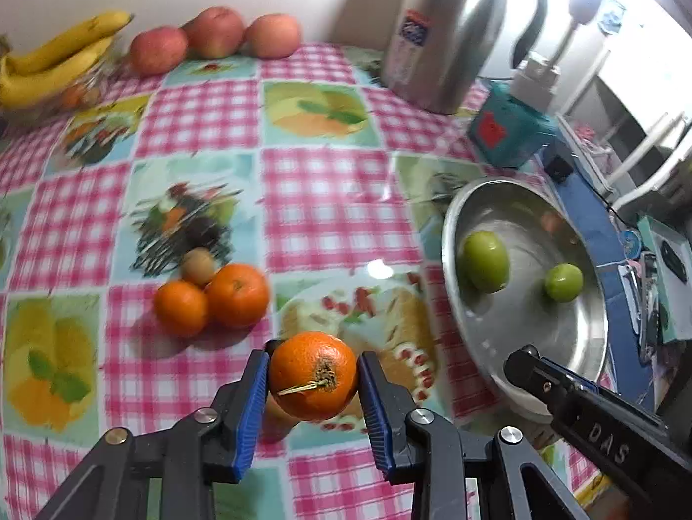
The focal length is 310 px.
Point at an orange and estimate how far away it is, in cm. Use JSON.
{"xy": [313, 375], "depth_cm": 10.4}
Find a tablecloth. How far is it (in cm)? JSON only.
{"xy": [320, 207], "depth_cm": 24.1}
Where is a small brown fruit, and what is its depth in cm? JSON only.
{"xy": [198, 266], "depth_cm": 18.8}
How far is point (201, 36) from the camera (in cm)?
28.0
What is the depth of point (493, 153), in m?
0.293
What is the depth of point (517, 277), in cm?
24.5
